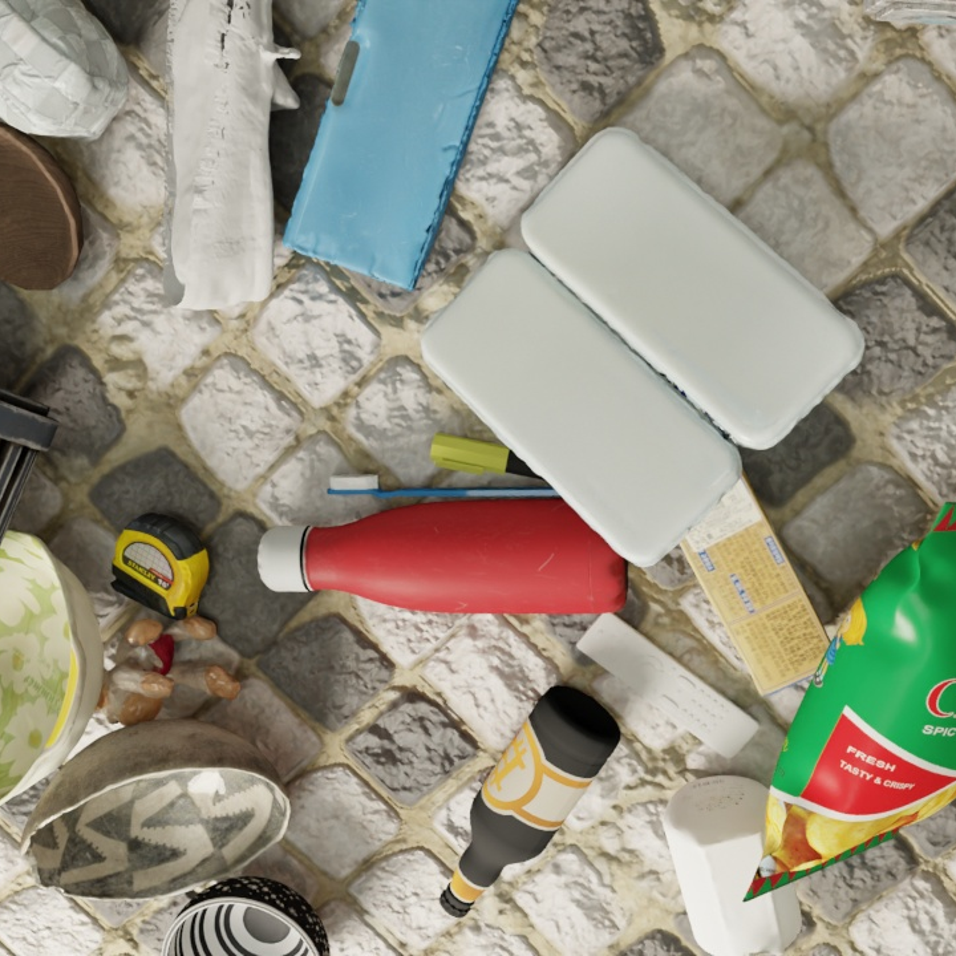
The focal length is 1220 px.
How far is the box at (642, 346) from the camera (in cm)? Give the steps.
Opposite edges: (522, 214), (774, 447)
True size parallel to the image plane ≈ 20.0 cm
Size in the image = √((774 - 522)² + (447 - 214)²) = 343 px
Depth = focal length × true size / size in the image = 1220 × 20.0 / 343 = 71.1 cm
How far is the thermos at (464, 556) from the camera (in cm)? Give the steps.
Opposite edges: (257, 561), (627, 563)
True size parallel to the image plane ≈ 23.8 cm
Size in the image = √((627 - 257)² + (563 - 561)²) = 370 px
Depth = focal length × true size / size in the image = 1220 × 23.8 / 370 = 78.5 cm
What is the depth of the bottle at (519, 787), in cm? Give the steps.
Opposite edges: (594, 699), (445, 911)
True size parallel to the image plane ≈ 17.7 cm
Size in the image = √((594 - 445)² + (911 - 699)²) = 259 px
Depth = focal length × true size / size in the image = 1220 × 17.7 / 259 = 83.4 cm
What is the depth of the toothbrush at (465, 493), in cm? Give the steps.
Opposite edges: (329, 480), (558, 497)
True size parallel to the image plane ≈ 14.9 cm
Size in the image = √((558 - 329)² + (497 - 480)²) = 230 px
Depth = focal length × true size / size in the image = 1220 × 14.9 / 230 = 79.0 cm
